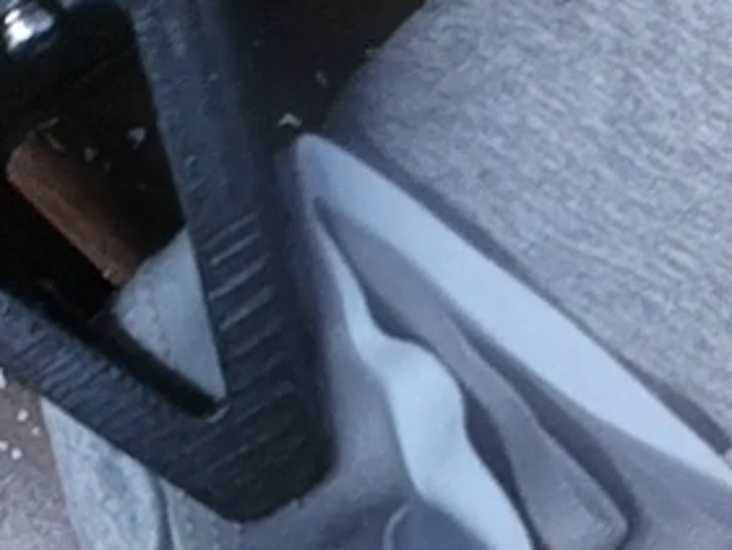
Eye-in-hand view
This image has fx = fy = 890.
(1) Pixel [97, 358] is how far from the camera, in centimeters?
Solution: 10.0 centimetres
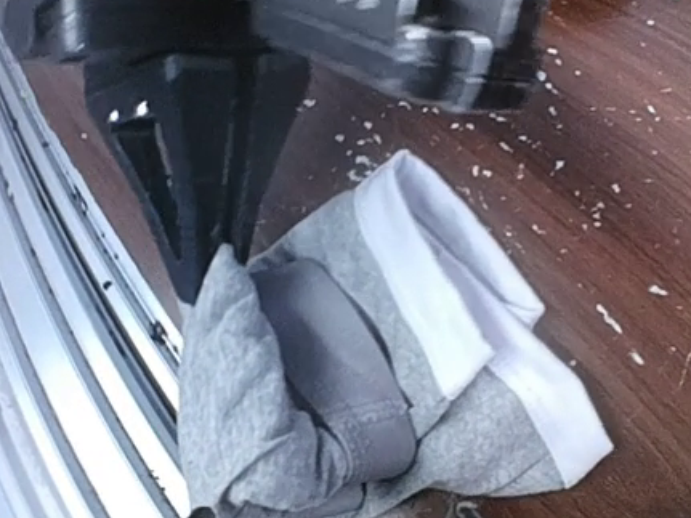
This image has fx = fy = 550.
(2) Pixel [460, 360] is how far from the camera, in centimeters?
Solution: 15.1 centimetres
